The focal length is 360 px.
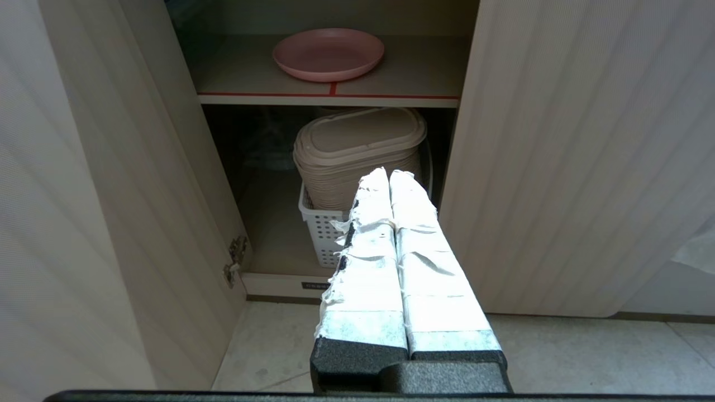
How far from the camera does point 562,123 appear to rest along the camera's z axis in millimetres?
449

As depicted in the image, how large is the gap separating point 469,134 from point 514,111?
0.059 metres

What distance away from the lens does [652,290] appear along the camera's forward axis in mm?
701

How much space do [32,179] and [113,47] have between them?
167 mm

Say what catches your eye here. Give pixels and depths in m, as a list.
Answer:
- pink dish (328, 54): 0.663 m

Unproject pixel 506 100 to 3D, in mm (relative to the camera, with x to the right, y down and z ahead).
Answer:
(178, -129, 431)

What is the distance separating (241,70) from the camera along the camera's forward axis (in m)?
0.633

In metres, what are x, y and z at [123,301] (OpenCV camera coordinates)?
(-0.278, 0.110, 0.425)

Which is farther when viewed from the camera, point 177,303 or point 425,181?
point 425,181

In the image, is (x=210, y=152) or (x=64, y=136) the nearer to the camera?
(x=64, y=136)

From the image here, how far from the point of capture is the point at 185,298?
1.837 ft

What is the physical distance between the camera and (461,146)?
1.586ft

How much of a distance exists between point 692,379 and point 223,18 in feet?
3.883

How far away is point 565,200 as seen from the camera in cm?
53.8

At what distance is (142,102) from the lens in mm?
434

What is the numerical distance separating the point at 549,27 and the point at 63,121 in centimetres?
48.2

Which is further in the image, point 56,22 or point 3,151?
point 56,22

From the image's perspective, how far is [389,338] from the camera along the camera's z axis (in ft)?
0.229
